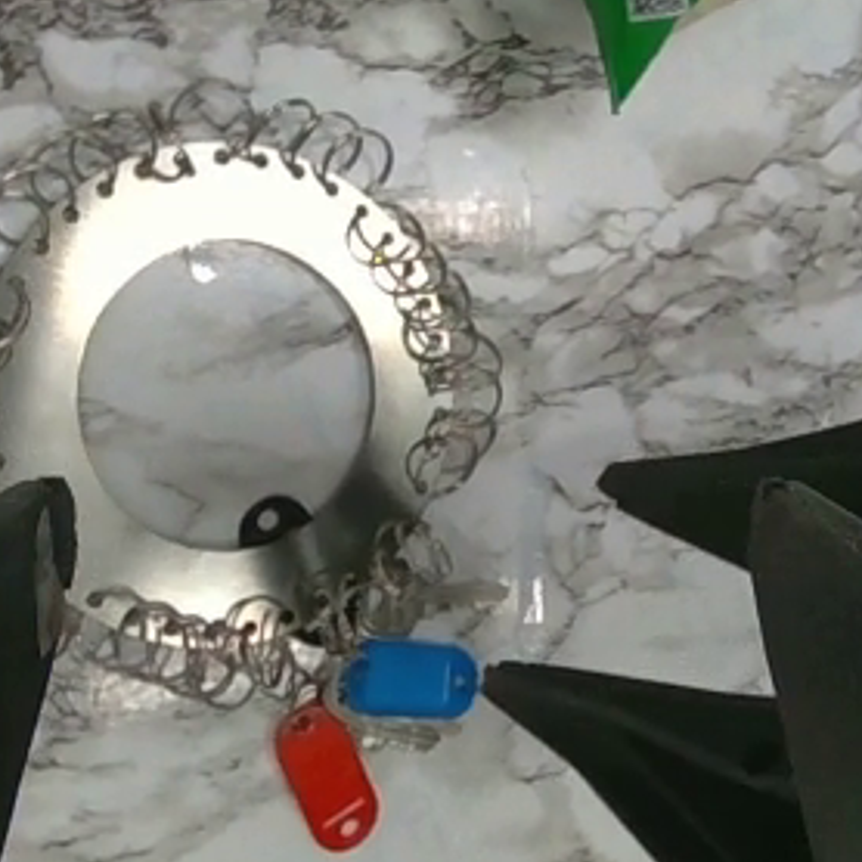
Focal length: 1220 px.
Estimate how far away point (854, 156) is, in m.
0.47
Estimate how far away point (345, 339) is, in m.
0.36
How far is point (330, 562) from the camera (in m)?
0.35
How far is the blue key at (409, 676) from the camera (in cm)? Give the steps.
Real size ≈ 2.3 cm
Edges: (409, 640), (409, 717)
Size in pixels = 717 − 640 = 77 px
Distance = focal length × real size / size in pixels = 1220 × 2.3 / 77 = 36.4 cm
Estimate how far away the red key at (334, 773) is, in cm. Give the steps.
Real size ≈ 2.1 cm
Edges: (292, 793), (360, 762)
Size in pixels = √((360 − 292)² + (793 − 762)²) = 75 px
Distance = focal length × real size / size in pixels = 1220 × 2.1 / 75 = 34.2 cm
